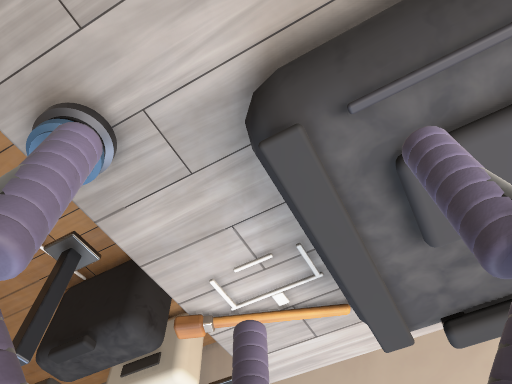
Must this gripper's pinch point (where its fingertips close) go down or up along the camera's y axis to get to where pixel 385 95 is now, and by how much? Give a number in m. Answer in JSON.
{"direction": "up", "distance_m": 0.099}

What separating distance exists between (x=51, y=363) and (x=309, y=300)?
121.6 cm

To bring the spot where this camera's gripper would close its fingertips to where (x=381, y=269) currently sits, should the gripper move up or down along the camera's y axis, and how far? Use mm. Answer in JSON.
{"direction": "down", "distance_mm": 93}

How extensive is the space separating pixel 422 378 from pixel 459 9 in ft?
4.787

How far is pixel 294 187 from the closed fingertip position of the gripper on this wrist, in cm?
29.0

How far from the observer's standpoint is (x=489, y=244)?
0.075 metres

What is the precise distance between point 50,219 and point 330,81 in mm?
349

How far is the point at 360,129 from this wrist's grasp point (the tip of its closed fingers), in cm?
29.3

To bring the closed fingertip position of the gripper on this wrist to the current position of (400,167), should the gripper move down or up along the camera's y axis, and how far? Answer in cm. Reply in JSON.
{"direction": "up", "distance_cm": 3.4}

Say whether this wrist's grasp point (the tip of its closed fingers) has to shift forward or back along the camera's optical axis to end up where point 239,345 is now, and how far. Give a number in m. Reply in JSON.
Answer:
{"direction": "forward", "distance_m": 0.020}

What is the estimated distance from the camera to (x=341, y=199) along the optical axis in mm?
442

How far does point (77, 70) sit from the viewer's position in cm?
49.9

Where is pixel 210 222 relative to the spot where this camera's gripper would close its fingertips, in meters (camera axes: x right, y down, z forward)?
(-0.075, 0.042, 0.519)

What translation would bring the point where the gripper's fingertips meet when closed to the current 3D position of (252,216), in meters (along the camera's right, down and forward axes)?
(-0.005, 0.032, 0.514)

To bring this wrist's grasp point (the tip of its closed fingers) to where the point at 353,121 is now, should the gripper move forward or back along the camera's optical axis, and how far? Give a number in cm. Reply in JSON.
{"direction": "forward", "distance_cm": 26.0}

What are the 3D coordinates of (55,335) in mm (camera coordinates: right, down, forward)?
(-786, 563, 1511)

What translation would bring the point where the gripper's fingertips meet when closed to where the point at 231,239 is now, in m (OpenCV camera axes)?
(-0.041, 0.074, 0.541)

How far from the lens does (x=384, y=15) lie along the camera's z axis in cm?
39.5

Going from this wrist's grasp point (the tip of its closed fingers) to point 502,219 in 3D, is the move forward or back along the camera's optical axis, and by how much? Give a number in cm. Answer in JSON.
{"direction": "back", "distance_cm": 5.4}

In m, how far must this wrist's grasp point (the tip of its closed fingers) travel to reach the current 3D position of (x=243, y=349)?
0.054
